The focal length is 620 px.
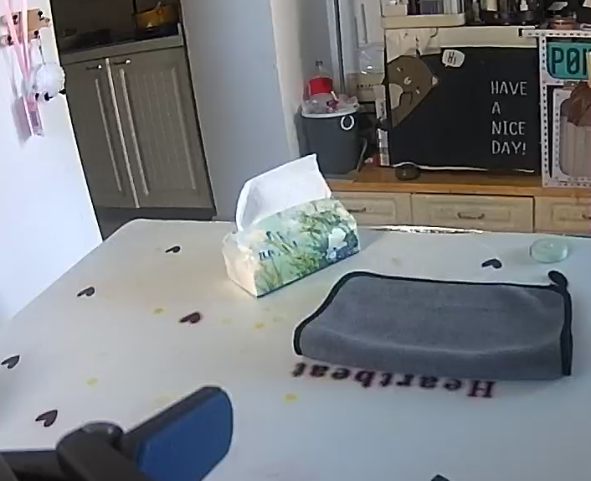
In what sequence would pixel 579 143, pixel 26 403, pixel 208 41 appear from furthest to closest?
pixel 208 41 > pixel 579 143 > pixel 26 403

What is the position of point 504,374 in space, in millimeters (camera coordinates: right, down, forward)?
(207, 136, 594)

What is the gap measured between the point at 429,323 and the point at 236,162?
2078 mm

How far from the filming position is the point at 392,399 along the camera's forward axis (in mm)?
604

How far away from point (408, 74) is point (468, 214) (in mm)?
592

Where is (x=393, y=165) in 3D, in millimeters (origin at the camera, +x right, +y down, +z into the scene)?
(396, -304, 2499)

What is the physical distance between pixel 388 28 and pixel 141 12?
114.7 cm

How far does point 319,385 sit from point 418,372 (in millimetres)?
105

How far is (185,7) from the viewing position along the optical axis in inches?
96.58

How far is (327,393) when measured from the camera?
2.073 ft

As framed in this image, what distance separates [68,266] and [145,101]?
4.579 ft

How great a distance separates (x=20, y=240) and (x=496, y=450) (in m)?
1.25

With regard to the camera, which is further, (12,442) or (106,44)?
(106,44)

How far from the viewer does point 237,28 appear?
2.40m

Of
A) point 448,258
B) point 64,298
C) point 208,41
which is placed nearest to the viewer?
point 448,258

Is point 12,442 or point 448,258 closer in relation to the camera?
point 12,442

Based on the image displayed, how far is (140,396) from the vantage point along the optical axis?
674 millimetres

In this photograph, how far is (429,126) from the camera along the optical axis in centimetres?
234.8

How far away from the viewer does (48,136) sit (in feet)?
4.81

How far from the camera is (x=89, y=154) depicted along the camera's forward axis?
3.04 meters

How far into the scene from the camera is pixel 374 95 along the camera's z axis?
263.8 centimetres

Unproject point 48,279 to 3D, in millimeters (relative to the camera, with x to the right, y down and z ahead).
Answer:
(-633, 96, 1498)

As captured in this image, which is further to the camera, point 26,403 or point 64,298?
point 64,298
